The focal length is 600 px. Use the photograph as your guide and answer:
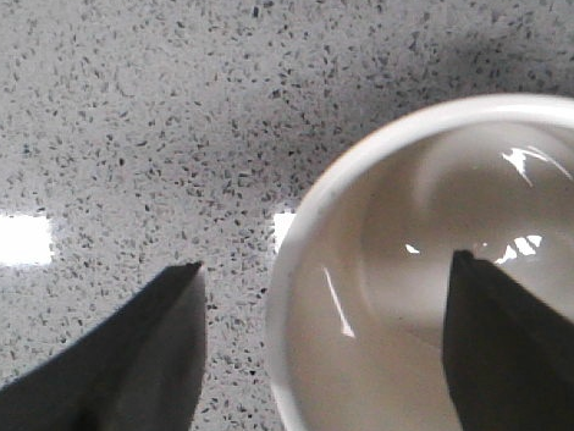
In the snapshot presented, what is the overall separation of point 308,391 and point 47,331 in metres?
0.143

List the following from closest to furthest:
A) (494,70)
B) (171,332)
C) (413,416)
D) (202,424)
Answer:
(171,332)
(413,416)
(494,70)
(202,424)

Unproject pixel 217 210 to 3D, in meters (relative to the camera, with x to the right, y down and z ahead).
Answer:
(-0.025, -0.002, 0.218)

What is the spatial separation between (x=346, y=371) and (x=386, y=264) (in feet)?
0.163

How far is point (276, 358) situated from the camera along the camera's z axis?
13.0 cm

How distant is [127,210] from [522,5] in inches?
6.07

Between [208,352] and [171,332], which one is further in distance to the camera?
[208,352]

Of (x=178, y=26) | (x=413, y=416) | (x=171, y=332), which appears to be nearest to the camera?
(x=171, y=332)

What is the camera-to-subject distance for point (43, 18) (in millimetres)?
221

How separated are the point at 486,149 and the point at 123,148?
0.128 meters

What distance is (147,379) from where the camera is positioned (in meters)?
0.090

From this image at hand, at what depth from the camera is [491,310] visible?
3.91 inches

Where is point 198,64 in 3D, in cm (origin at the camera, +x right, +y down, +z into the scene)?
(-3.1, -5.3, 21.0)

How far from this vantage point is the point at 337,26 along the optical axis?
0.644ft

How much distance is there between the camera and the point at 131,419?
0.085 metres

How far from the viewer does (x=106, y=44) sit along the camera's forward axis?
0.217 m

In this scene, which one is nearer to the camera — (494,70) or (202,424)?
(494,70)

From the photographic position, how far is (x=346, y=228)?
0.193 metres

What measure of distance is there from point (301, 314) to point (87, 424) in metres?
0.074

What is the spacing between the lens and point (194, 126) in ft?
0.703

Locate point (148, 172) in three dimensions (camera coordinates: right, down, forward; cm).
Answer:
(-5.0, -1.6, 22.2)

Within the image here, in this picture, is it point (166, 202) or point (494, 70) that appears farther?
point (166, 202)

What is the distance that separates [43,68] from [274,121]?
0.295 ft
